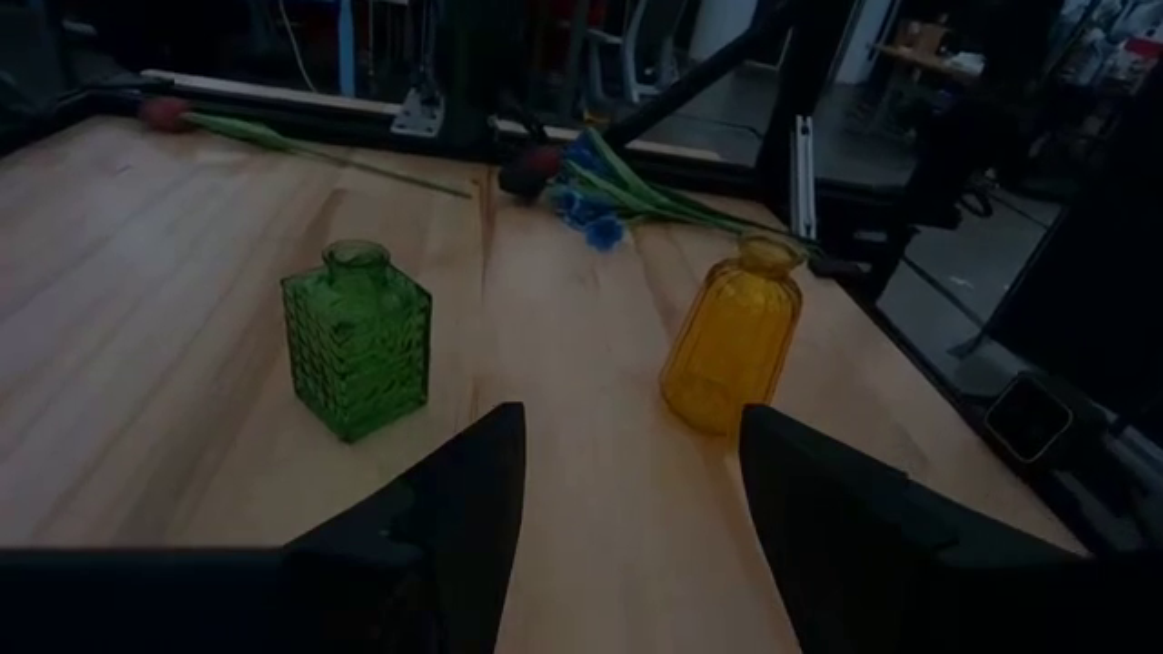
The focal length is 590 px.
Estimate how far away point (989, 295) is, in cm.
285.4
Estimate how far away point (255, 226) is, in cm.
45.2
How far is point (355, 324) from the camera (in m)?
0.253
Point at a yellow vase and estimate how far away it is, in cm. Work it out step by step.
Pixel: (724, 364)
Edge pixels: (697, 427), (781, 241)
Apparent size = √((781 - 697)² + (427 - 241)²) = 204 px
Physical size ≈ 11.5 cm
Depth = focal length · physical size / apparent size = 590 · 11.5 / 204 = 33.3 cm
